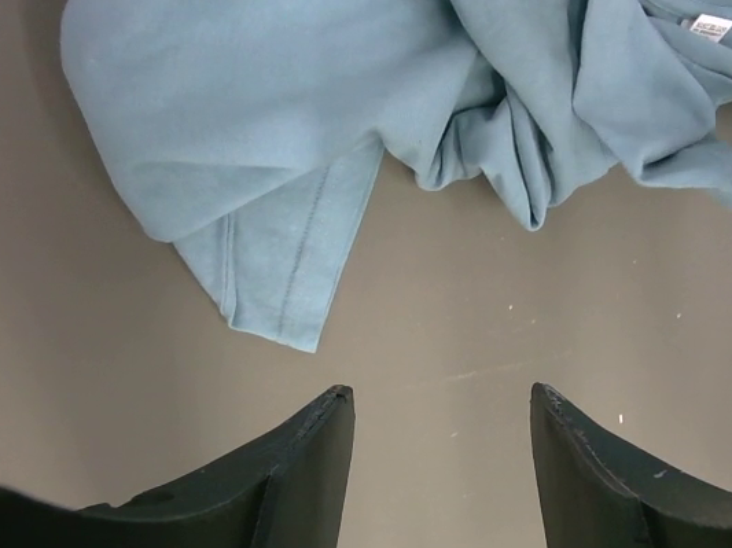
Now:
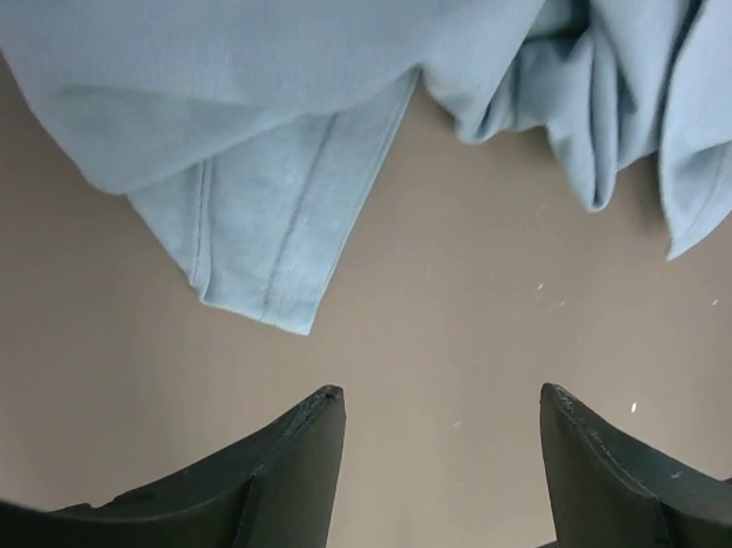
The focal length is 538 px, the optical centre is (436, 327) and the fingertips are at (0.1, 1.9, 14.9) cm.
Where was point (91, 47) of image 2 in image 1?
[153, 137]
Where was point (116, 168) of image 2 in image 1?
[166, 222]
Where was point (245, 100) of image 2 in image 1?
[252, 164]
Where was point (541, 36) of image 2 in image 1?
[472, 106]
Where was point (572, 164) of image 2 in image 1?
[507, 194]
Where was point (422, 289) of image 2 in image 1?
[408, 312]
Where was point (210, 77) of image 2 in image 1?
[229, 150]
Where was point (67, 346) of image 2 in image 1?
[127, 367]
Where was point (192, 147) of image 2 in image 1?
[220, 205]
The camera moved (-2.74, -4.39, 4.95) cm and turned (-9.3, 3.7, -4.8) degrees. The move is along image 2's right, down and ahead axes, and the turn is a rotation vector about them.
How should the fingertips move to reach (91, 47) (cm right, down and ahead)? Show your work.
In image 1: (153, 137)
Lens distortion: small
Corrected for the turn = (153, 137) rotated by (9.3, -3.7, 4.8) degrees = (105, -6)
Disparity in y = -6 - 47 = -53 px
Pixels from centre = -6 - 327 = -333 px
Depth = (focal length * move down - pixels from centre * move ahead) / disparity = (538 * (-4.39) - (-333) * 4.95) / (-53) = (-2361.82 - (-1648.35)) / (-53) = -713.47 / (-53) = 13.5 cm
Right of the camera ~ -8.8 cm
Down from the camera ~ -7.2 cm
From the fingertips = (right, down, depth) - fingertips = (-8.8, -7.2, 13.5) - (0.1, 1.9, 14.9) = (-8.9, -9.1, -1.4) cm
Between the fingers? no
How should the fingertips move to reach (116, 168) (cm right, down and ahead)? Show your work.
In image 1: (166, 222)
Lens distortion: small
Corrected for the turn = (166, 222) rotated by (9.3, -3.7, 4.8) degrees = (120, 96)
Disparity in y = 96 - 168 = -72 px
Pixels from centre = 96 - 327 = -231 px
Depth = (focal length * move down - pixels from centre * move ahead) / disparity = (538 * (-4.39) - (-231) * 4.95) / (-72) = (-2361.82 - (-1143.45)) / (-72) = -1218.37 / (-72) = 16.9 cm
Right of the camera ~ -10.2 cm
Down from the camera ~ -5.1 cm
From the fingertips = (right, down, depth) - fingertips = (-10.2, -5.1, 16.9) - (0.1, 1.9, 14.9) = (-10.3, -7.0, 2.0) cm
Between the fingers? no
